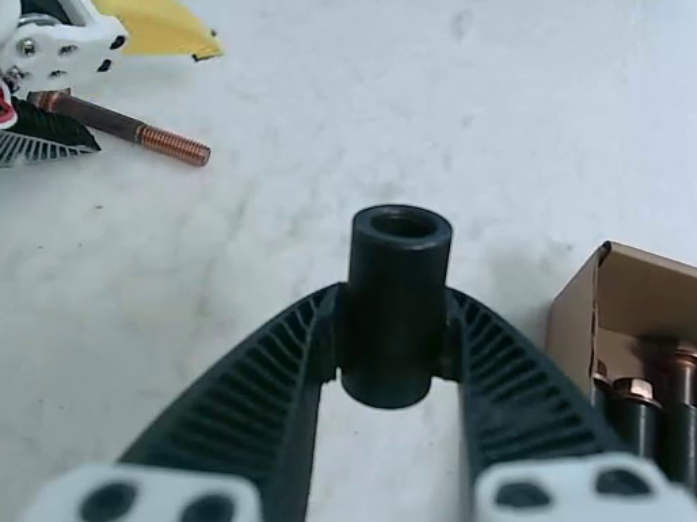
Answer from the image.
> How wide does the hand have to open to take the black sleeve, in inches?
About 0.8 inches.
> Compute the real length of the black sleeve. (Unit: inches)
About 1.7 inches.
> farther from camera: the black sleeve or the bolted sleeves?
The bolted sleeves.
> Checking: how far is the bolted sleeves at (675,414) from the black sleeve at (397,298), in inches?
About 6.2 inches.
